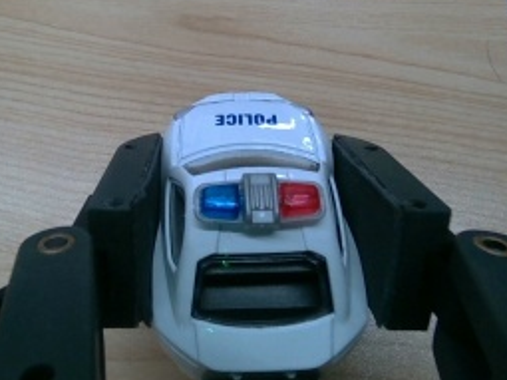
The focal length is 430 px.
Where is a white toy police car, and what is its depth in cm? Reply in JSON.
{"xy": [259, 289], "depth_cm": 7.6}
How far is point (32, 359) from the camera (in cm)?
4.8
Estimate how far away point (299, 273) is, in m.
0.077
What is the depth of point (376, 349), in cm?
10.8
